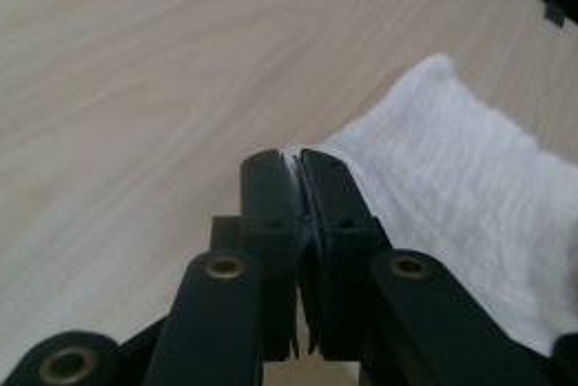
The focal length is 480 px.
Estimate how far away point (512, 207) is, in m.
0.273
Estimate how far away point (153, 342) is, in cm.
6.6
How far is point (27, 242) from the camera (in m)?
0.170
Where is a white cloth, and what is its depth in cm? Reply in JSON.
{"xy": [479, 200], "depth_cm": 26.6}
